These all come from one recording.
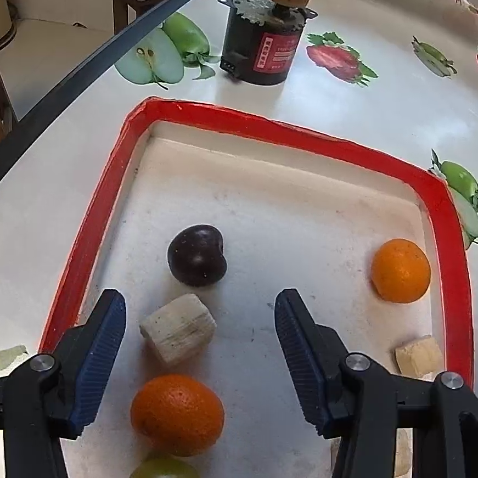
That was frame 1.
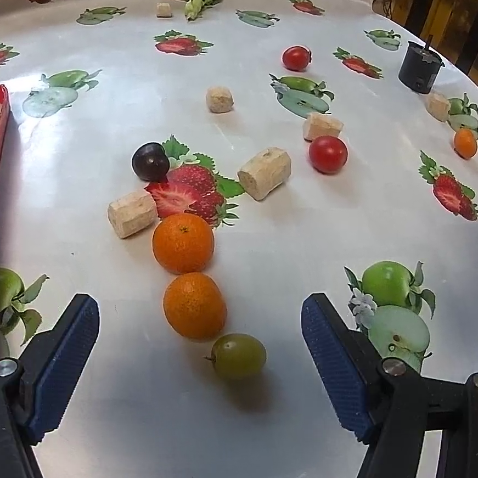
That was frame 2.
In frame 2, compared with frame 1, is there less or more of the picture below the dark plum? more
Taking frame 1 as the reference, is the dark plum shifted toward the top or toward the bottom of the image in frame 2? toward the top
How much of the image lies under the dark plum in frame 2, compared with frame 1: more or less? more
